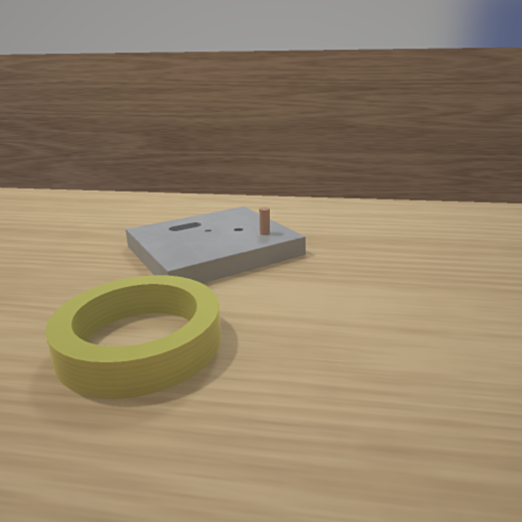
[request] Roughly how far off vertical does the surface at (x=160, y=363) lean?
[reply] 0 deg
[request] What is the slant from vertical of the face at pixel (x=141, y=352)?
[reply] 89 deg
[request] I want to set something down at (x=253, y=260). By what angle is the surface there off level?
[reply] 90 deg
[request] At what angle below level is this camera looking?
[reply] 24 deg
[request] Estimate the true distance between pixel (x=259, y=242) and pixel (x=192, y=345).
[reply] 164 millimeters
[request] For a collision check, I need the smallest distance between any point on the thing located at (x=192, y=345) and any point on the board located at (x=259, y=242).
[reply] 18 millimeters
